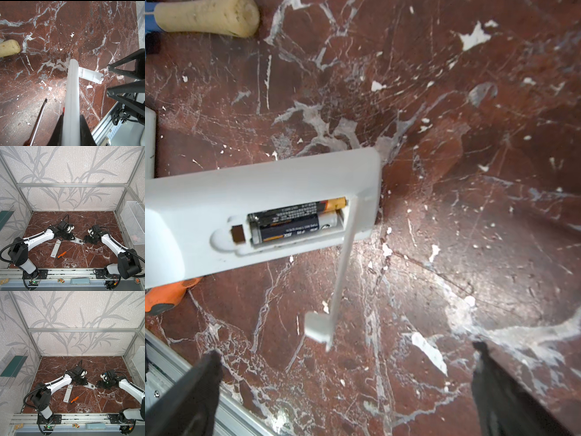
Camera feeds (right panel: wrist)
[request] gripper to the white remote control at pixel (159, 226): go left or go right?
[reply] It's left for the white remote control at pixel (159, 226).
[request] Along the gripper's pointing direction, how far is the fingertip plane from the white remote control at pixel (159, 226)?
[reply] Close to 4.1 cm.
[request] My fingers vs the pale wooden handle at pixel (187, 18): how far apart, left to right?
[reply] I'd say 10.1 cm to the left.
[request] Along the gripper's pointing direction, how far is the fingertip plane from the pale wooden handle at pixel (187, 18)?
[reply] Approximately 16.8 cm.
